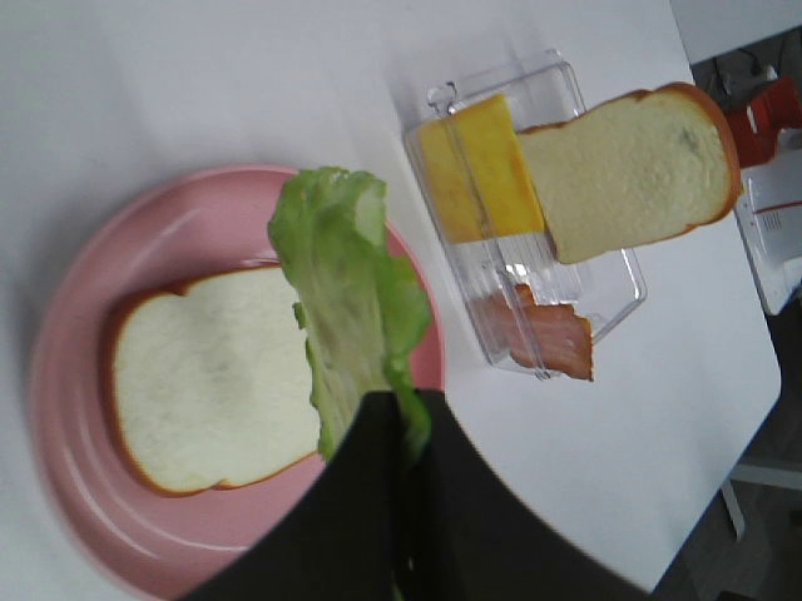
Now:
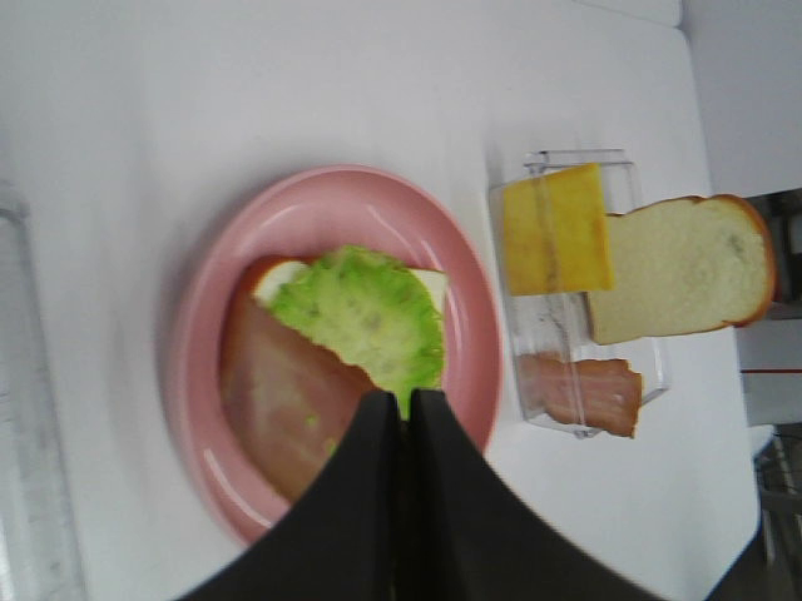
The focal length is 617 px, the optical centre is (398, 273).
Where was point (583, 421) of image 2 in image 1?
[542, 364]
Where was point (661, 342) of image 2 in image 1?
[629, 252]
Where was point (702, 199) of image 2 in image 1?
[646, 93]
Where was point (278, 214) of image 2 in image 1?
[136, 243]
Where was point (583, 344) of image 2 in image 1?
[548, 267]
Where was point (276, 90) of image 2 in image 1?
[104, 97]
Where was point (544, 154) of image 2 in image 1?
[452, 86]
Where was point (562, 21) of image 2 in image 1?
out of view
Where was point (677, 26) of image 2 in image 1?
out of view
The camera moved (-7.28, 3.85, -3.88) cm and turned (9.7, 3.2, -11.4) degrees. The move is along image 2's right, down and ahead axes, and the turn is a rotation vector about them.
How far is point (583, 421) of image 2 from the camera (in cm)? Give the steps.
Same point in image 1: (542, 364)
Lens distortion: small
With the camera's turn undone = (542, 364) rotated by (-9.7, -3.2, 11.4) degrees = (480, 497)
Parallax in x = 480 − 583 = -103 px
Pixels from centre = 480 − 398 = 82 px
Depth = (focal length × move right − pixels from centre × move ahead) ÷ parallax = (617 × (-7.28) − 82 × (-3.88)) ÷ (-103) = (-4491.76 − (-318.16)) ÷ (-103) = -4173.6 ÷ (-103) = 40.5 cm
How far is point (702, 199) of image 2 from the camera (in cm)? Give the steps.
Same point in image 1: (646, 93)
Lens distortion: small
With the camera's turn undone = (646, 93) rotated by (-9.7, -3.2, 11.4) degrees = (620, 250)
Parallax in x = 620 − 702 = -82 px
Pixels from centre = 620 − 398 = 222 px
Depth = (focal length × move right − pixels from centre × move ahead) ÷ parallax = (617 × (-7.28) − 222 × (-3.88)) ÷ (-82) = (-4491.76 − (-861.36)) ÷ (-82) = -3630.4 ÷ (-82) = 44.3 cm
